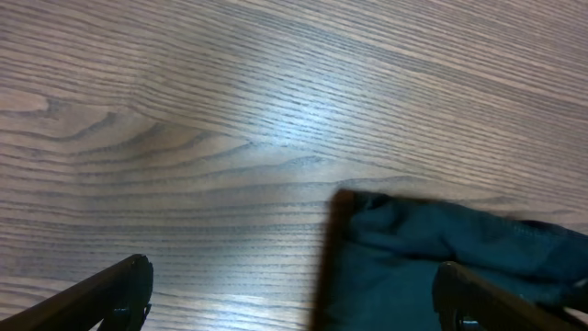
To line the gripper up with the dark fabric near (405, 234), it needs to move 0.090 m right.
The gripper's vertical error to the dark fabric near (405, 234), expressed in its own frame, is 0.084 m down.
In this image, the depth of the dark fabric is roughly 0.241 m.
